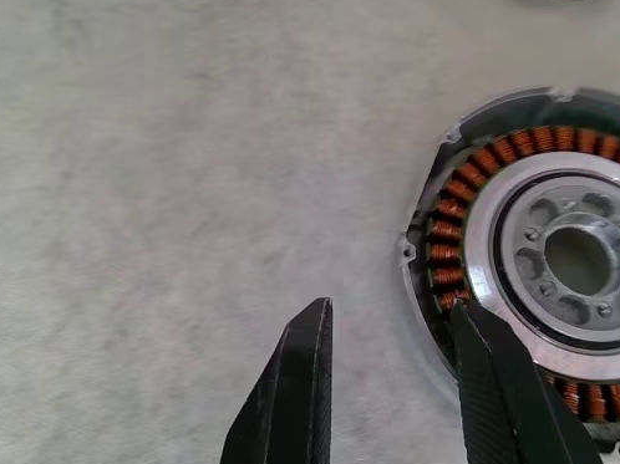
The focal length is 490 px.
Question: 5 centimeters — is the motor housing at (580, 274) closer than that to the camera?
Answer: no

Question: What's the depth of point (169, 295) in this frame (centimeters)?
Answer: ~12.6 centimeters

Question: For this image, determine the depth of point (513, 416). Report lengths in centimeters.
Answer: ~6.4 centimeters

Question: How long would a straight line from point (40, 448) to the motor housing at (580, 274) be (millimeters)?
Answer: ~141 millimeters

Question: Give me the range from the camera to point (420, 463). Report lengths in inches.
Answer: ~4.6 inches

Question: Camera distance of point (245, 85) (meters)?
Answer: ~0.155 meters

